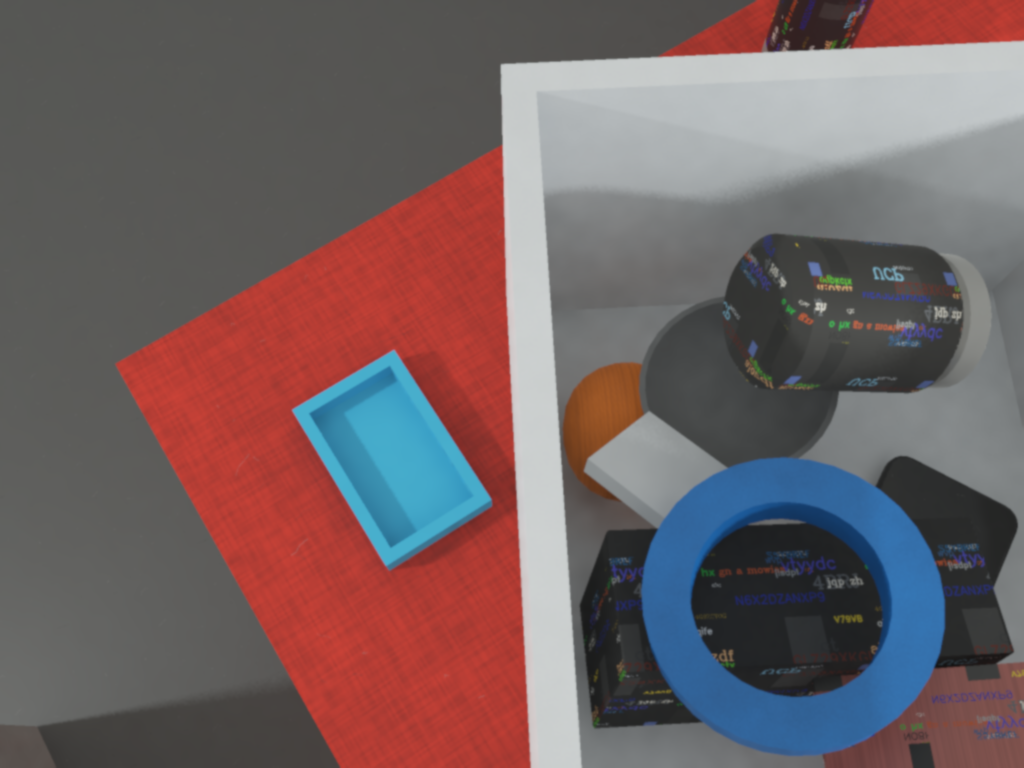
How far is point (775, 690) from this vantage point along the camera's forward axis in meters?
0.463

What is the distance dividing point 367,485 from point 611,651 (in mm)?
188

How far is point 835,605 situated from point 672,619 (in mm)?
83

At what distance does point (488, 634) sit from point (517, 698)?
3.6cm

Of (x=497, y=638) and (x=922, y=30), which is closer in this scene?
(x=497, y=638)

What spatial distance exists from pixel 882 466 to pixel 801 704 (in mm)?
229

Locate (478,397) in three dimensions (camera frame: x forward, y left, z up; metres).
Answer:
(0.597, 0.019, -0.008)

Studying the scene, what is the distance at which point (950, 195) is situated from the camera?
19.80 inches

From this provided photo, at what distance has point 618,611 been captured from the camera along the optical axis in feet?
1.426

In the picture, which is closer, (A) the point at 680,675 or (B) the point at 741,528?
(A) the point at 680,675

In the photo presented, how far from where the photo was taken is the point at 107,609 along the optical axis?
1.213 metres

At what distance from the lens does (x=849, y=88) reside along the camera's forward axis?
415 mm

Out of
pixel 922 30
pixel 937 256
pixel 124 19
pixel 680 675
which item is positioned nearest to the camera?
pixel 680 675

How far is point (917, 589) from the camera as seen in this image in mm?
396

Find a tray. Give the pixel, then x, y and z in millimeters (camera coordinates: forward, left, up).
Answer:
(392, 459), at (582, 67, -42)

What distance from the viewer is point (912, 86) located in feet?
1.365

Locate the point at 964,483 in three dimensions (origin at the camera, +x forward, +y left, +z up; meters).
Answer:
(0.576, -0.251, -0.055)

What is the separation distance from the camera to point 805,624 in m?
0.438
